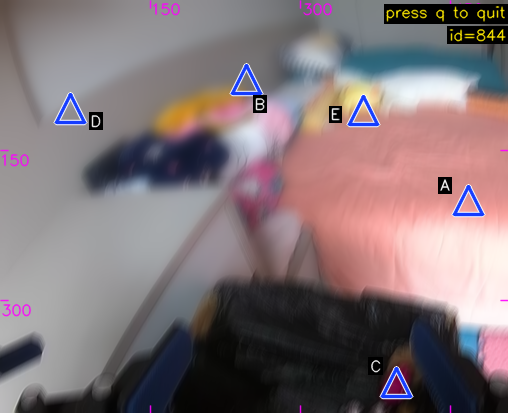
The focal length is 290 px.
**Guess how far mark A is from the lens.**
0.645 m

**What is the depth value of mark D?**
0.628 m

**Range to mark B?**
1.372 m

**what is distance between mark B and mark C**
1.389 m

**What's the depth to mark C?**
0.329 m

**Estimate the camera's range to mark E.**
1.278 m

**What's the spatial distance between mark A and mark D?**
1.089 m

